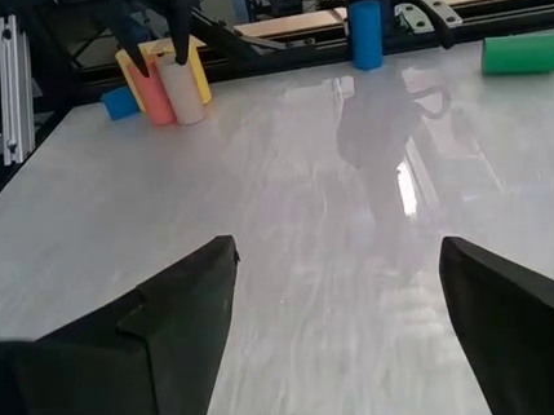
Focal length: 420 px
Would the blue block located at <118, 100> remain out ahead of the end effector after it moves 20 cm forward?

yep

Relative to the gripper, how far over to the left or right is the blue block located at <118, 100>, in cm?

About 19.7 cm left.

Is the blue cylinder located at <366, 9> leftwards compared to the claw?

nope

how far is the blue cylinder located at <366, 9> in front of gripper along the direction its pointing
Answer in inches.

Looks like 13.2 in.

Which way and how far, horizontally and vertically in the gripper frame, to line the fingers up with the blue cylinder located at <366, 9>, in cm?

Move the gripper 5.2 cm right and 7.2 cm up.

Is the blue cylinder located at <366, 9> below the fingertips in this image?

Nope.

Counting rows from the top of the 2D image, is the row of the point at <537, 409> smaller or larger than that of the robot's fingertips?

The row number is larger for the point at <537, 409>.

